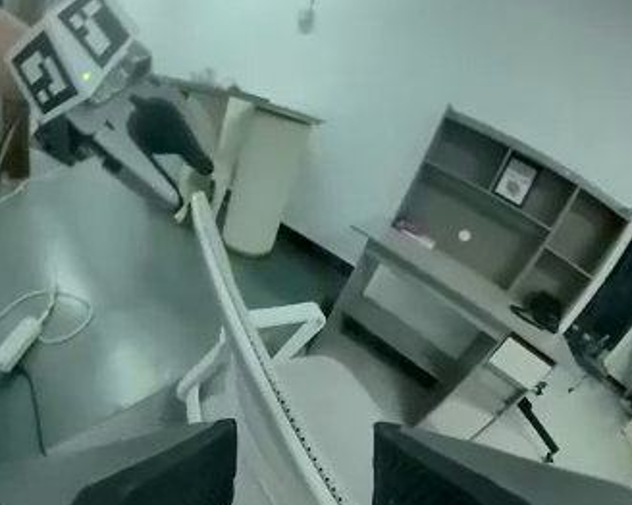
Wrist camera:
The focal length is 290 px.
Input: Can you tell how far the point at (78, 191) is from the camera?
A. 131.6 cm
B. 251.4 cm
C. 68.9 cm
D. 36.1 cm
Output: A. 131.6 cm
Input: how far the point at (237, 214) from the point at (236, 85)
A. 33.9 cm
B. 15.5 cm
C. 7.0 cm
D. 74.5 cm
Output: D. 74.5 cm
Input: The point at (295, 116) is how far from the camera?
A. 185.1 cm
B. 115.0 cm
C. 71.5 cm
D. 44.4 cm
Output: B. 115.0 cm
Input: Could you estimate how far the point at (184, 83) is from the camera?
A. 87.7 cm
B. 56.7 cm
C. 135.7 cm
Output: C. 135.7 cm
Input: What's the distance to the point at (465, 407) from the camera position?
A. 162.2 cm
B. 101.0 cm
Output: B. 101.0 cm
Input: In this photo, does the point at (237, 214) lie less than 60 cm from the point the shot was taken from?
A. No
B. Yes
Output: A. No
